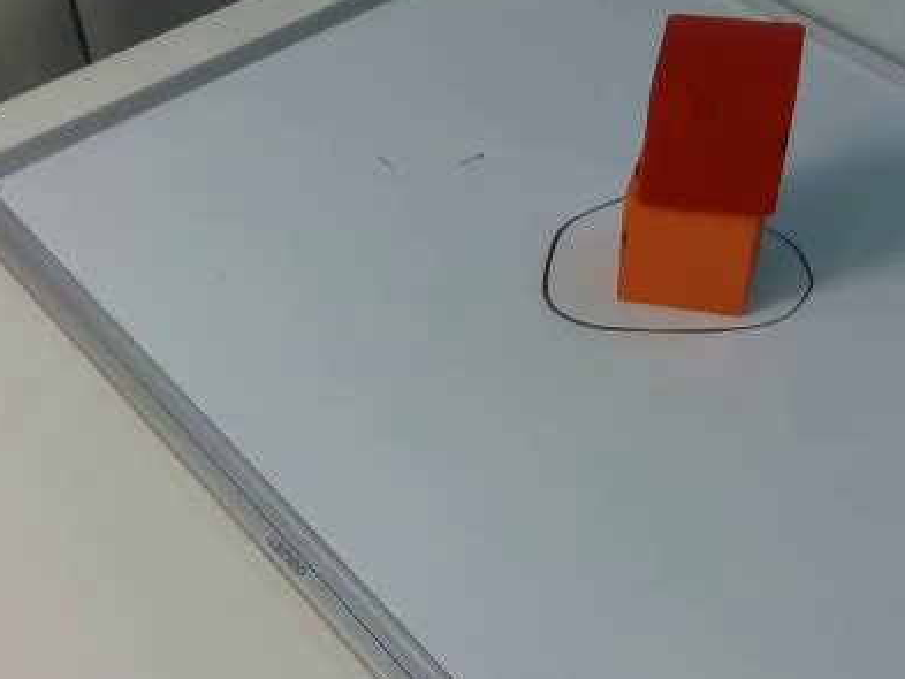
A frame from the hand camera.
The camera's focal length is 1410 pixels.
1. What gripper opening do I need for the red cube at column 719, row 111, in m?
0.049
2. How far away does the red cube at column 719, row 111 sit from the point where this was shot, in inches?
19.6
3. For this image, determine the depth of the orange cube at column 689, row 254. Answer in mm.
539
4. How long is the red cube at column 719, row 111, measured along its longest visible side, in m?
0.069
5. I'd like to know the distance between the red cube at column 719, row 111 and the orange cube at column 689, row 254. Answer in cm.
5.9
